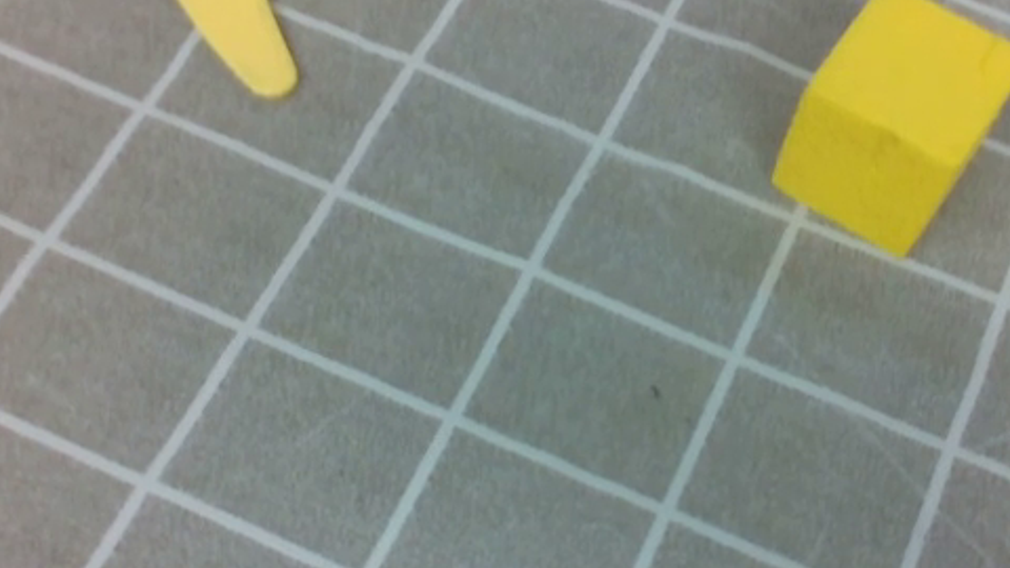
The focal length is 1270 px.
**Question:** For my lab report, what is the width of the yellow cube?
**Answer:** Around 3.5 centimeters across.

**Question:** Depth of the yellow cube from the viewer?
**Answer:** Its depth is about 26.3 centimeters.

